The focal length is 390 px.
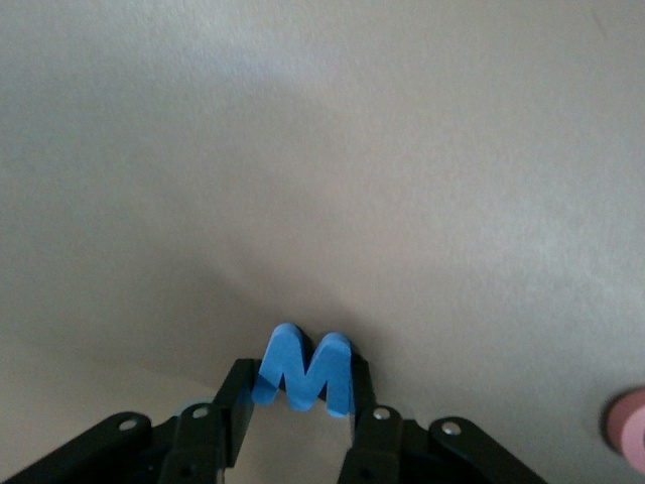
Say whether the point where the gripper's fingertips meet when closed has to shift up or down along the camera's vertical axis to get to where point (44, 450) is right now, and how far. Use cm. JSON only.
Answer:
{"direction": "down", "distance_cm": 2.7}

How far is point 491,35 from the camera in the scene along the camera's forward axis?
131 millimetres

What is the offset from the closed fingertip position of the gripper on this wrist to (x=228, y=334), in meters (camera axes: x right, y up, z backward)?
(-0.028, 0.027, 0.009)

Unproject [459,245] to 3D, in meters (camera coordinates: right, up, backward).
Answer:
(0.049, 0.000, -0.143)

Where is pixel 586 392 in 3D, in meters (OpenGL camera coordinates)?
(0.101, -0.057, -0.150)

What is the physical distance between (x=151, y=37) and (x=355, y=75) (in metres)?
0.074

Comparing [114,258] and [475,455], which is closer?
[475,455]

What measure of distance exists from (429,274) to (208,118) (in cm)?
10.0

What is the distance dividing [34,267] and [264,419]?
111 millimetres

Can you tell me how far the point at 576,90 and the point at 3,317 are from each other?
0.773ft

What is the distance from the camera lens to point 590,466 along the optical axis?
0.155 meters

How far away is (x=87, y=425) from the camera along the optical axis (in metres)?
0.166

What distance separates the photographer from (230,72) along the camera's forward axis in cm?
13.8

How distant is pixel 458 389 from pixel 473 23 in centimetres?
13.3

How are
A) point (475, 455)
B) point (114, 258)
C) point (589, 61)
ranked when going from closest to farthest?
point (475, 455)
point (589, 61)
point (114, 258)

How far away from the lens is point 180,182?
14.6cm

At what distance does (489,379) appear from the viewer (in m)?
0.151

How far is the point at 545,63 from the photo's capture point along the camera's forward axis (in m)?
0.131

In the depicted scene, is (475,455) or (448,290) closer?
(475,455)

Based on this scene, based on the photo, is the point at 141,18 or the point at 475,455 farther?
the point at 141,18

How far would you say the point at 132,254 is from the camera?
5.99 inches

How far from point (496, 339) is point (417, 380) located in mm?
34

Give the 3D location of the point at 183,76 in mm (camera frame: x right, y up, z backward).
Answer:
(-51, 61, -140)

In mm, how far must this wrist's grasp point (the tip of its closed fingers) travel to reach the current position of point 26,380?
117

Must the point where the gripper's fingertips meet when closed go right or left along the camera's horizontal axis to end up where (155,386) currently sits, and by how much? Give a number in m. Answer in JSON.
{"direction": "left", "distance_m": 0.060}

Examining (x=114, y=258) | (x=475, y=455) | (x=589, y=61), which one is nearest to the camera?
(x=475, y=455)

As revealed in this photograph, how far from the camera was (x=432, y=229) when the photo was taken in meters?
0.143
